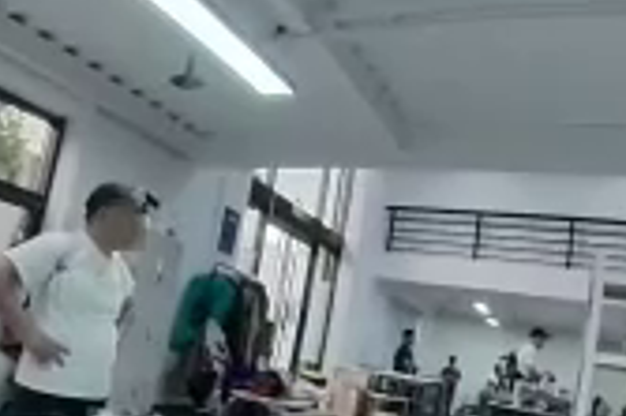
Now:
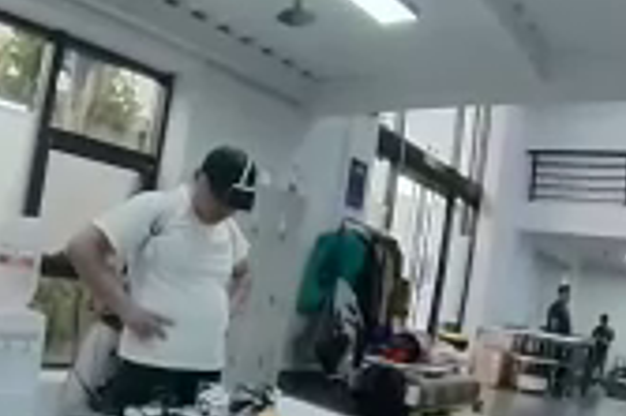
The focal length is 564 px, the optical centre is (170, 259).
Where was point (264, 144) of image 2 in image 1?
[146, 190]
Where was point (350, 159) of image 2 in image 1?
[224, 208]
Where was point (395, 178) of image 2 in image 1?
[264, 226]
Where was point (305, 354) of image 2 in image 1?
[176, 388]
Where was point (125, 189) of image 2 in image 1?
[15, 224]
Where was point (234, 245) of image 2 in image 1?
[123, 283]
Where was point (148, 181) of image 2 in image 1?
[36, 218]
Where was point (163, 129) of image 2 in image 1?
[52, 169]
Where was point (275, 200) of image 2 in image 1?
[155, 243]
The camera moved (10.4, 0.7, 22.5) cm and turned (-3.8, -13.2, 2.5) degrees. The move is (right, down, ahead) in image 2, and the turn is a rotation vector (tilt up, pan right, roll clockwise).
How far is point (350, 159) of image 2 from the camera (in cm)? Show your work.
Match in image 1: (224, 208)
Lens distortion: small
Corrected for the turn = (224, 208) rotated by (3.8, 13.2, -2.5) degrees = (358, 161)
Shift in x = 358 - 350 = 8 px, too small to triangulate
Depth by eye ~ 504.7 cm
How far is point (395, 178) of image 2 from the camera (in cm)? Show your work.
Match in image 1: (264, 226)
Lens distortion: too large to triangulate
Depth by eye ~ 488.6 cm
